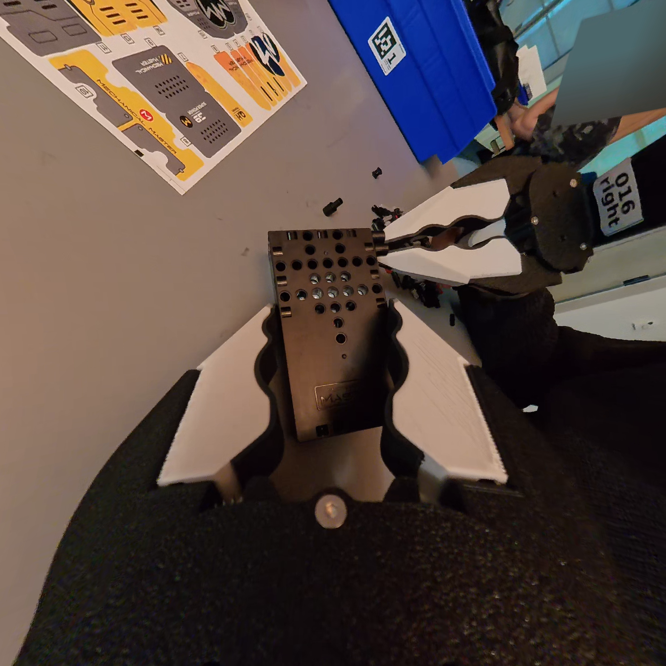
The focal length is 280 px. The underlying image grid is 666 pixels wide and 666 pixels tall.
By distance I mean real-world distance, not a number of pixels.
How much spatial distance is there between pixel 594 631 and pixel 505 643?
1.6 centimetres

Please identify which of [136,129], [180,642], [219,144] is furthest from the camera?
[219,144]

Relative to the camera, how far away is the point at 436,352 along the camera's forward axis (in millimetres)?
99

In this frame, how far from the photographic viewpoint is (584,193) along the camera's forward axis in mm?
195

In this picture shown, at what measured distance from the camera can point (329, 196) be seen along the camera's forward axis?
0.740 feet

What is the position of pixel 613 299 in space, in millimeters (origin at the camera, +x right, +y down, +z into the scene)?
(2421, -286, 2412)

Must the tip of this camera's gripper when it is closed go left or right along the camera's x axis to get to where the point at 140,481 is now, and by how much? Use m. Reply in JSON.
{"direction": "left", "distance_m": 0.041}

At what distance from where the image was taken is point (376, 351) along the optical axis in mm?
139

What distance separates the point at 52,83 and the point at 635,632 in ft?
1.30

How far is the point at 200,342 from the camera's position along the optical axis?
4.89 inches

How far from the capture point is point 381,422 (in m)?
0.13

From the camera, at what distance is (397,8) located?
30.5 centimetres

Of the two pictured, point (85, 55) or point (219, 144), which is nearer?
point (85, 55)

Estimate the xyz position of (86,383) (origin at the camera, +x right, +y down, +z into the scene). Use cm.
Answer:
(-8.3, 1.7, 9.4)

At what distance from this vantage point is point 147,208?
123mm

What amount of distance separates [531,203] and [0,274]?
26.2 centimetres

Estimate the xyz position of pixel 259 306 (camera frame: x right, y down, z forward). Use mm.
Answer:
(-40, -14, 151)

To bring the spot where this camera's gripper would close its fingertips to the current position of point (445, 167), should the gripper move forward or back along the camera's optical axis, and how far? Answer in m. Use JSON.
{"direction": "forward", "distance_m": 0.355}

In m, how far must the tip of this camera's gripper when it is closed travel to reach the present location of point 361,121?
0.27

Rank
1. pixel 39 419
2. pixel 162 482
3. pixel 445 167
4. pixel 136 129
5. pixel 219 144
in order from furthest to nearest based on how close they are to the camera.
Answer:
pixel 445 167, pixel 219 144, pixel 136 129, pixel 39 419, pixel 162 482

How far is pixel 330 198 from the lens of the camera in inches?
8.86

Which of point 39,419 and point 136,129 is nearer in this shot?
point 39,419

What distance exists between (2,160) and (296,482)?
168 mm

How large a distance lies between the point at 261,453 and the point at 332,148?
263mm

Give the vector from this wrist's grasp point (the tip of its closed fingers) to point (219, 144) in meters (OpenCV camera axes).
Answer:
(-0.065, -0.094, 0.008)

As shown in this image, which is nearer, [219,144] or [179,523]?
[179,523]

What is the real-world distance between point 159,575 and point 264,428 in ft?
0.11
